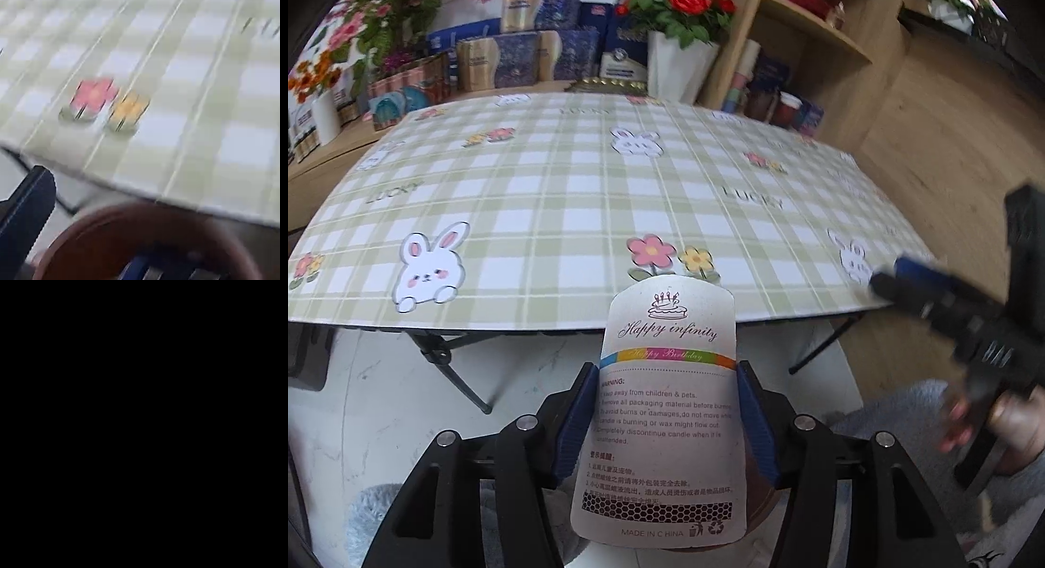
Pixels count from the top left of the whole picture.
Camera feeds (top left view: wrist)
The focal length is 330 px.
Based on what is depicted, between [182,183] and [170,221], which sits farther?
[170,221]

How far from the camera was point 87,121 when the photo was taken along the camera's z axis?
268 millimetres

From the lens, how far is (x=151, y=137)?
24.2 cm

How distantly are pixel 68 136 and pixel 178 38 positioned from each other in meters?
0.137

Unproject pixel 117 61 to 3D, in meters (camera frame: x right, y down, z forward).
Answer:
(-0.022, -0.073, 0.302)

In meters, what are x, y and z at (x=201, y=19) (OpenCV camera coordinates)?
(0.060, -0.119, 0.306)

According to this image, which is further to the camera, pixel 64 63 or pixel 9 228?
pixel 64 63

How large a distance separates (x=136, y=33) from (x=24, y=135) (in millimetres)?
149

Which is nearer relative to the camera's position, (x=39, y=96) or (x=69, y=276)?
(x=39, y=96)

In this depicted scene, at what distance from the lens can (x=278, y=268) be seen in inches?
23.23

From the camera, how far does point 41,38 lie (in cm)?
36.5

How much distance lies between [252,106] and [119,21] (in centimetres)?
18.5

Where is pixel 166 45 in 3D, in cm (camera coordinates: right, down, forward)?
(2.4, -8.7, 29.6)

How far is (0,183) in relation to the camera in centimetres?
91.3

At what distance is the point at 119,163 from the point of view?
0.774 feet

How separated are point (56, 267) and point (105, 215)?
0.094 metres

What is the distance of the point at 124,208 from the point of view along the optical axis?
0.388m

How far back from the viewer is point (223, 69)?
260 millimetres

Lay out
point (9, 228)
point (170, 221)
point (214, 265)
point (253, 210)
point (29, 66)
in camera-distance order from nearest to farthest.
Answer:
point (9, 228) → point (253, 210) → point (29, 66) → point (170, 221) → point (214, 265)

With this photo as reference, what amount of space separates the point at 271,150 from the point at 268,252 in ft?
1.636

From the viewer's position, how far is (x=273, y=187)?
0.192 m

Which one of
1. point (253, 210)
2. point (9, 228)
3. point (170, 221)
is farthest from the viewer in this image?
point (170, 221)

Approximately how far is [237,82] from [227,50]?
40mm
